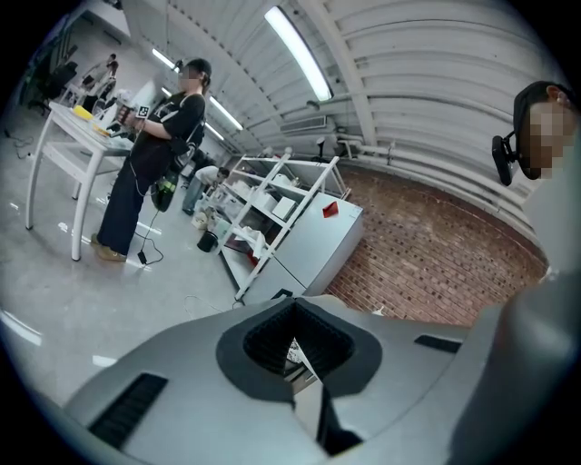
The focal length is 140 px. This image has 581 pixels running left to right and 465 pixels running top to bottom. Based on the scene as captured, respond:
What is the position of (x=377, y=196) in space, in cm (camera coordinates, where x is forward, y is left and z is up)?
(171.1, -117.2, 48.2)

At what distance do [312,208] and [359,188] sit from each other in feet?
3.355

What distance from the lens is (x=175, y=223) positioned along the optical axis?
6.214ft

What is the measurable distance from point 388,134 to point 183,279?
312.3 cm

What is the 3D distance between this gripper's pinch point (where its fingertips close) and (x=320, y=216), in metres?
1.254

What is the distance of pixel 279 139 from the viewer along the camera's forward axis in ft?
10.893

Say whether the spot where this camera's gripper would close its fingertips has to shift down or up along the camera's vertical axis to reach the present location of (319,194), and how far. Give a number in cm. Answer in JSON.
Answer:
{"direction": "up", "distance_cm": 44.5}

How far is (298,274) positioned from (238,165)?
3.439 meters

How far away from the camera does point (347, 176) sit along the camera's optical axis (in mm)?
2114

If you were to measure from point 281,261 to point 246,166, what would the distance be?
307.8 centimetres

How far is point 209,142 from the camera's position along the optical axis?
4.743 metres

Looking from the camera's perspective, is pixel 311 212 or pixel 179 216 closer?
pixel 311 212

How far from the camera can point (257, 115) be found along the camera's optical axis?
9.162ft

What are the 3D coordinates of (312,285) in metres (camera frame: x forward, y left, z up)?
(1.167, -0.177, -0.484)

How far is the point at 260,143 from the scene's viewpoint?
13.637 feet

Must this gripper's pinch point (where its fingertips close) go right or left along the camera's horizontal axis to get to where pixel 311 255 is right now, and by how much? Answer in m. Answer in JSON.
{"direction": "right", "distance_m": 0.162}

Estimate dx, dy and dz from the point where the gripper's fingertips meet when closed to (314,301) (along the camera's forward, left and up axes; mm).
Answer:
(881, -160, -489)

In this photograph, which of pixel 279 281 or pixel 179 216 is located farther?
pixel 179 216

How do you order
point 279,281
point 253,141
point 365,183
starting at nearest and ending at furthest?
point 279,281, point 365,183, point 253,141

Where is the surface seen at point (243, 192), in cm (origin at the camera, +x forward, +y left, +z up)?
(237.3, 89.3, 71.3)

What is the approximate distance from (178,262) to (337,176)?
2.167m

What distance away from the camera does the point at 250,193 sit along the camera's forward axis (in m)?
2.219

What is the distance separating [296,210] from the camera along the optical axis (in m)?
1.451

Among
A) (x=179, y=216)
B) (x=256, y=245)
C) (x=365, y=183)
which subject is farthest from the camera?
(x=179, y=216)

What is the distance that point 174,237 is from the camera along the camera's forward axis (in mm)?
1584

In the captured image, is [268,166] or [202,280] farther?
[268,166]

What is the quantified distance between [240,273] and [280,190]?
1312 mm
